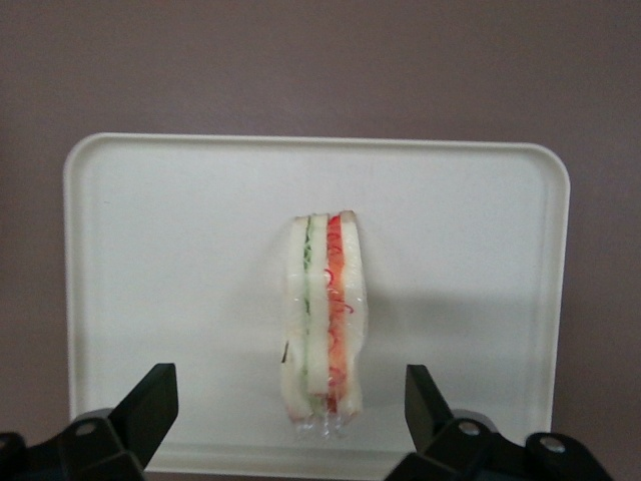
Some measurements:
Operator: Tell me how wide the sandwich is.
Robot: The real-world width of the sandwich is close to 5.3 centimeters.
Operator: What's the distance to the sandwich from the camera position?
Robot: Relative to the camera, the sandwich sits at a depth of 23.2 centimeters.
Operator: What is the distance between the camera and the tray?
Robot: The tray appears at a camera distance of 30.3 centimeters.
